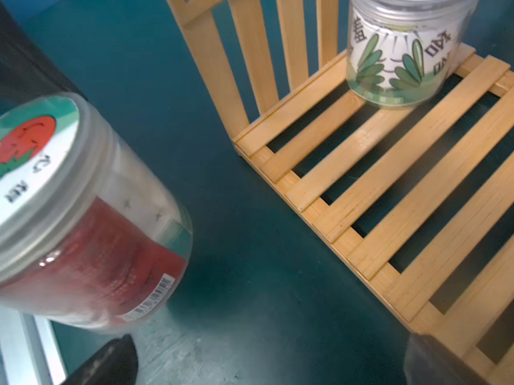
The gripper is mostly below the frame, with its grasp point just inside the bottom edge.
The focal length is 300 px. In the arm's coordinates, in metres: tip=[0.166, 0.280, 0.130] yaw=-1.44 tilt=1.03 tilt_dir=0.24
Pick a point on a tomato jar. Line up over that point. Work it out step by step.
Tomato jar: pixel (43, 221)
Spot straight below the gripper: (298, 373)
Gap right in the picture ≈ -0.080 m
Gap up in the picture ≈ 0.040 m
Picture right, in the arm's axes = (cos(yaw), sin(yaw)) = (cos(-1.44), sin(-1.44)) = (0.130, -0.991)
Picture up, in the arm's axes = (-sin(yaw), cos(yaw)) = (0.991, 0.130)
Move = gap right * picture right + gap up * picture up = -0.080 * (0.130, -0.991) + 0.040 * (0.991, 0.130) = (0.029, 0.084) m
New position = tip + move = (0.166, 0.280) + (0.029, 0.084) = (0.195, 0.364) m
Length of the move = sqrt(0.029^2 + 0.084^2) = 0.089 m
Lined up already (within 0.02 m)? 0.089 >= 0.02, so no
